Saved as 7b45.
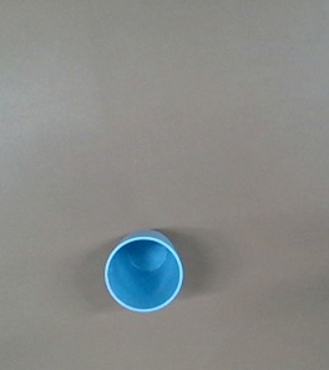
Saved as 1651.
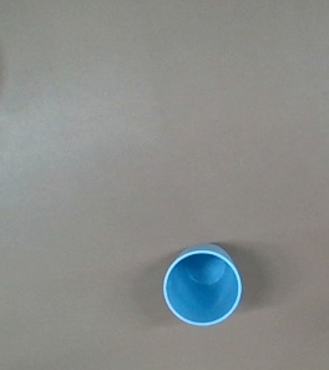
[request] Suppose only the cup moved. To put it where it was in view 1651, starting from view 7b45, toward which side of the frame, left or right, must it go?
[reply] right
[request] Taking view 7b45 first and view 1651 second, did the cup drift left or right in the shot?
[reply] right
